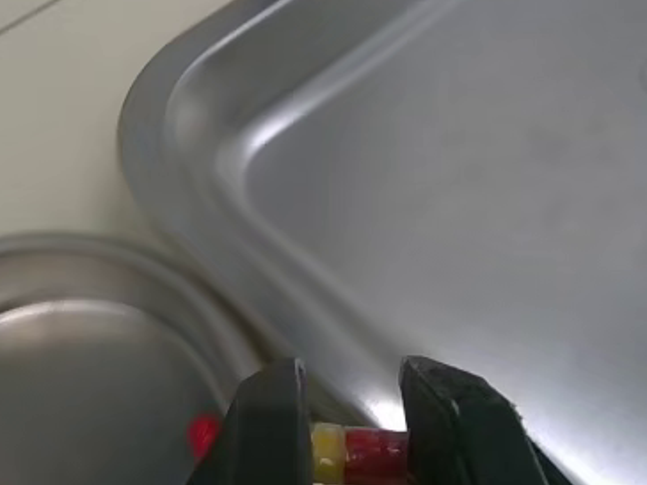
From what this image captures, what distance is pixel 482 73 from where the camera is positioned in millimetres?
223

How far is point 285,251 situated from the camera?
0.585 ft

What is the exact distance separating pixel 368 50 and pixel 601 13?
8.0 centimetres

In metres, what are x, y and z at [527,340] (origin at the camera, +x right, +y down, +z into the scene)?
(0.049, 0.024, 0.170)

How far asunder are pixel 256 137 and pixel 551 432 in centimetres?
11.0

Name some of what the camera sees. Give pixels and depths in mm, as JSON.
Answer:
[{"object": "red-yellow capsule", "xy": [363, 453], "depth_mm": 94}]

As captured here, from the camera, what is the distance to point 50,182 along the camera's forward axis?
196 mm

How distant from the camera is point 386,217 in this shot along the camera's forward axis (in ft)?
0.626

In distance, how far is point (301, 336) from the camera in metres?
0.148

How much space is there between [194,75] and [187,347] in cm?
7.3

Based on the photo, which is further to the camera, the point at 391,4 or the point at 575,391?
the point at 391,4

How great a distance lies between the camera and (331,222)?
0.618ft

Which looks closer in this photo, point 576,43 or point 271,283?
point 271,283

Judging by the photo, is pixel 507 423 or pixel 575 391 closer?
pixel 507 423

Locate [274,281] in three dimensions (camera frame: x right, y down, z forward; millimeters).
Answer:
(-11, 9, 160)

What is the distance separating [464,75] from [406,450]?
154 millimetres

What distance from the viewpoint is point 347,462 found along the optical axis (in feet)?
0.307

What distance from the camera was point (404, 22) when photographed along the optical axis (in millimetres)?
232
